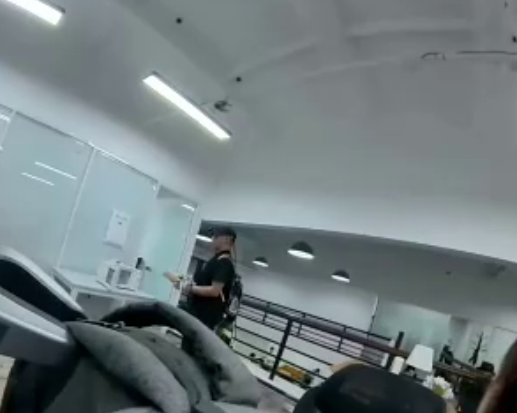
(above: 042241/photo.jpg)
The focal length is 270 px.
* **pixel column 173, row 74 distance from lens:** 3.53 m.
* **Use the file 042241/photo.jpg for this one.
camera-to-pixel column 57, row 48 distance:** 2.72 m.
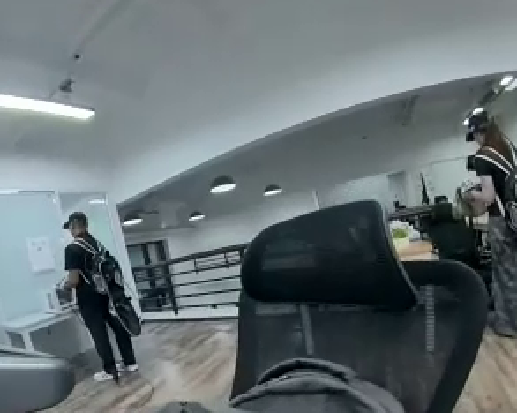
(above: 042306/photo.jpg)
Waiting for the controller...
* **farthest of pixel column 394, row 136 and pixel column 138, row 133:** Pixel column 394, row 136.
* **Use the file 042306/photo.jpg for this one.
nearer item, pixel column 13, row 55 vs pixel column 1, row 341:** Pixel column 1, row 341.
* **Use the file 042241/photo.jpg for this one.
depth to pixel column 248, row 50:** 3.15 m.
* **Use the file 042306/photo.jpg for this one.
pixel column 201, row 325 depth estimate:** 3.33 m.
